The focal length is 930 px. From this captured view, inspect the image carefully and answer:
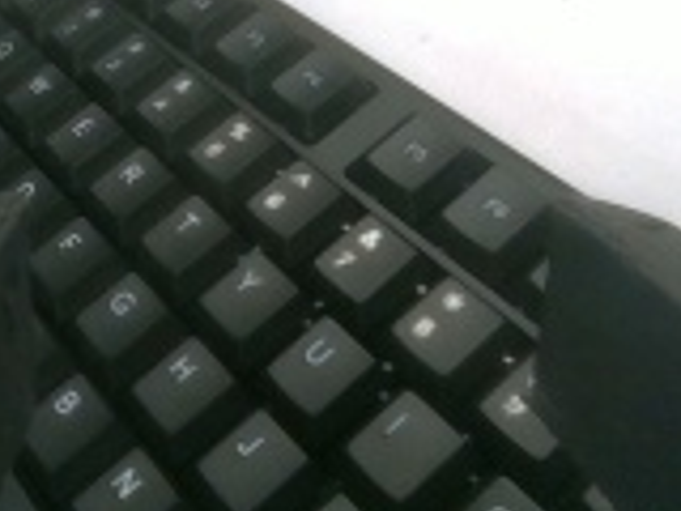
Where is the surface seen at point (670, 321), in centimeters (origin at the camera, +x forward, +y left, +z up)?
(8.4, -2.8, -0.5)

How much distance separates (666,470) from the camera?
0.283ft

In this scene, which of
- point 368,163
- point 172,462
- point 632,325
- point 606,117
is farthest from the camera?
point 606,117

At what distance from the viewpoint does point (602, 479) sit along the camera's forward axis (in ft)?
0.32

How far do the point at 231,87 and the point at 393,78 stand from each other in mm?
34

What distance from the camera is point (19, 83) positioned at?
204mm

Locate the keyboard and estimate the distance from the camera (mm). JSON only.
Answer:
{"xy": [261, 325], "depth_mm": 160}

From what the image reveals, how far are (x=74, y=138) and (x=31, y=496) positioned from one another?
2.97 inches

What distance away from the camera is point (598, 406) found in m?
0.10

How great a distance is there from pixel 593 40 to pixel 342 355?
10.5 centimetres

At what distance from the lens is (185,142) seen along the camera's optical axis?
0.618ft

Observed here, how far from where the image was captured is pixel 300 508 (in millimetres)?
145

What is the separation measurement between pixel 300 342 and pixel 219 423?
0.062 ft

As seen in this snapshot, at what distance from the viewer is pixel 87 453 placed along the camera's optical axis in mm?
153

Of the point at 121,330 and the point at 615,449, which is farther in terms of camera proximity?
the point at 121,330

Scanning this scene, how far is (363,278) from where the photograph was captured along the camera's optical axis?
162 mm

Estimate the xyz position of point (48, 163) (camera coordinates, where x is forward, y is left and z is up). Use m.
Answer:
(0.193, 0.063, 0.020)

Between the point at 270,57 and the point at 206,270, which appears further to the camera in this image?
the point at 270,57
